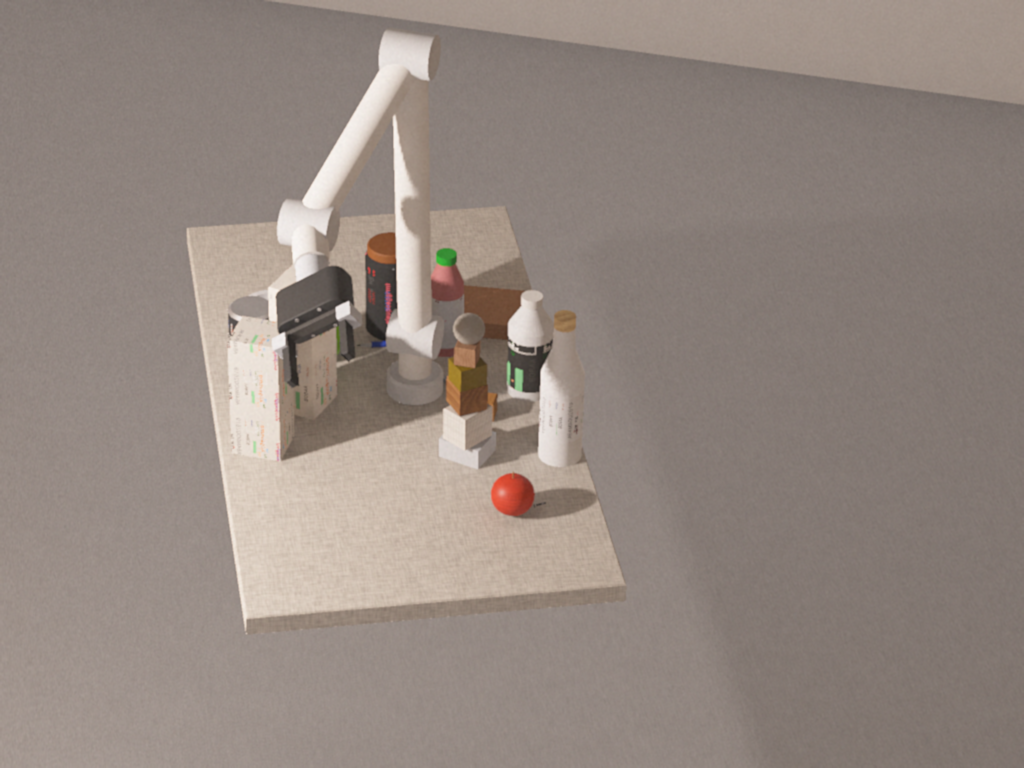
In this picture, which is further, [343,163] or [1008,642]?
[1008,642]

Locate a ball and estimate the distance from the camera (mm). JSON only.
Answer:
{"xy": [469, 328], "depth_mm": 4083}

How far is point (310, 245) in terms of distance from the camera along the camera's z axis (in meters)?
3.951

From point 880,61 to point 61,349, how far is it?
1.944 m

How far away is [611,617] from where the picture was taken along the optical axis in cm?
498.8

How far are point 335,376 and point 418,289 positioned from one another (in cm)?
19.5

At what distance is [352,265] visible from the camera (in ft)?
15.159

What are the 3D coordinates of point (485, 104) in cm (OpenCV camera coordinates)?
(-5.6, -59.1, 639.5)

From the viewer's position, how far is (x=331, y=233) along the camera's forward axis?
13.111ft

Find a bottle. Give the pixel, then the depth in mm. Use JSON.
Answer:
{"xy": [528, 347], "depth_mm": 4278}

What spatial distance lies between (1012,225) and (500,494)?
7.400 ft

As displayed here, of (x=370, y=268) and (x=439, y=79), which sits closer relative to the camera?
(x=370, y=268)

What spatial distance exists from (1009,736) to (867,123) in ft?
6.374

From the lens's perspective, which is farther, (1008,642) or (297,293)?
(1008,642)

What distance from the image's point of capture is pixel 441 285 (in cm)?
435.5

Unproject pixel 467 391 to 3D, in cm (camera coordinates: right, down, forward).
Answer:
(-6.1, 1.0, 413.5)

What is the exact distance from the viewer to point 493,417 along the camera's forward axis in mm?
4282

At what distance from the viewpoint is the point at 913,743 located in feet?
15.570

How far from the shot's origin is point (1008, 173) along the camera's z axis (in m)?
6.205
